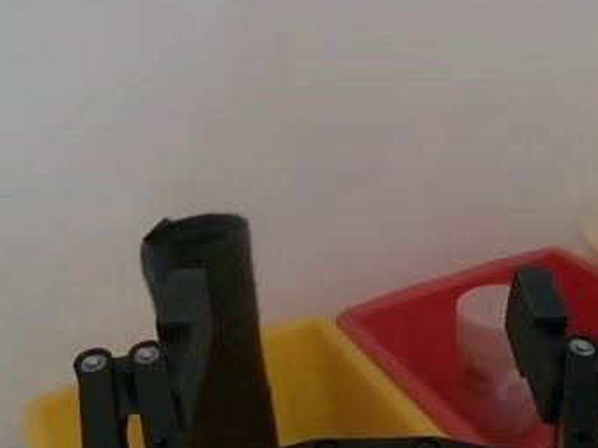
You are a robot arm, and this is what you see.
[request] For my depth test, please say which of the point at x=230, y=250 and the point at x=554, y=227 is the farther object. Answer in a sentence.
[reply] Of the point at x=230, y=250 and the point at x=554, y=227, the camera is farther from the point at x=554, y=227.
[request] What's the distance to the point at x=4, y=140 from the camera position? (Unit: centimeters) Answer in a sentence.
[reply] The range from the camera to the point at x=4, y=140 is 37.4 cm.
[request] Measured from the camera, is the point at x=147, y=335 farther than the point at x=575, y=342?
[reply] Yes.
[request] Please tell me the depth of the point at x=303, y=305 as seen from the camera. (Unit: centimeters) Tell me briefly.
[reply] The point at x=303, y=305 is at a depth of 47.6 cm.
